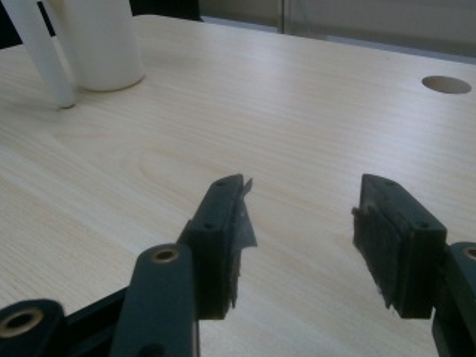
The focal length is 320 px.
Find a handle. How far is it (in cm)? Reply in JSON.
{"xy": [27, 29], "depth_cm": 25.4}
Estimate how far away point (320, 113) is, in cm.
29.3
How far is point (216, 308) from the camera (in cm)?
7.5
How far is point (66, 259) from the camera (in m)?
0.169
